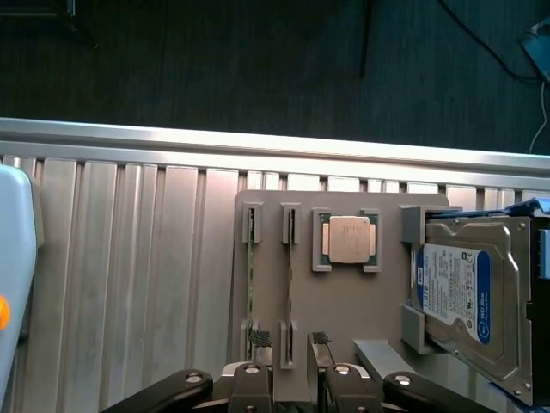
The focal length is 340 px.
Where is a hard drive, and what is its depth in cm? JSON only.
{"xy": [478, 274], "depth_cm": 21.9}
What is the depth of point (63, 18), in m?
1.02
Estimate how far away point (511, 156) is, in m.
0.34
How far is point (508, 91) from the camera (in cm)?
124.9
